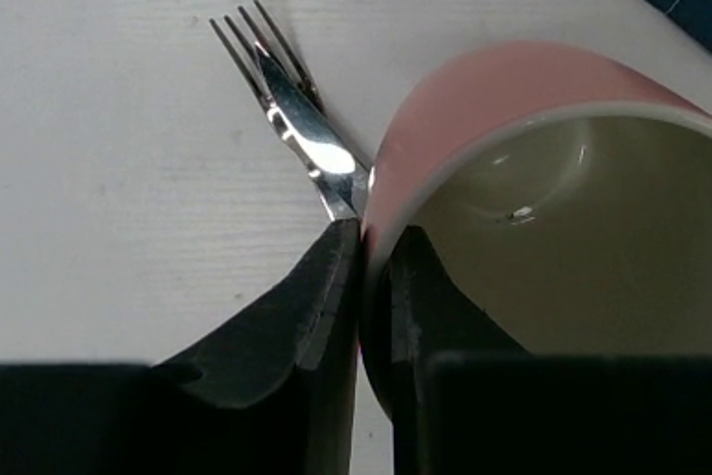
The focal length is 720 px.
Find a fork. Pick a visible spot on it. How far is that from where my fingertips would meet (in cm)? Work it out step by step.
Where the fingertips would meet: pixel (380, 237), depth ≈ 14.9 cm
Fork: pixel (286, 89), depth ≈ 29.7 cm
Forward = object depth − fingertip depth = 29.7 − 14.9 = 14.8 cm
Right of the fingertips ≈ -4.4 cm
Down from the fingertips ≈ -4.4 cm
Total distance = √(forward² + right² + down²) = √(14.8² + (-4.4)² + (-4.4)²) = 16.1 cm
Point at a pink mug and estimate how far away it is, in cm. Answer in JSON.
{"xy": [595, 212], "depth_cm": 20.4}
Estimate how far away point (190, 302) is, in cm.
32.3
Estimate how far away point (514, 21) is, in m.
0.294
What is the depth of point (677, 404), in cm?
3.2
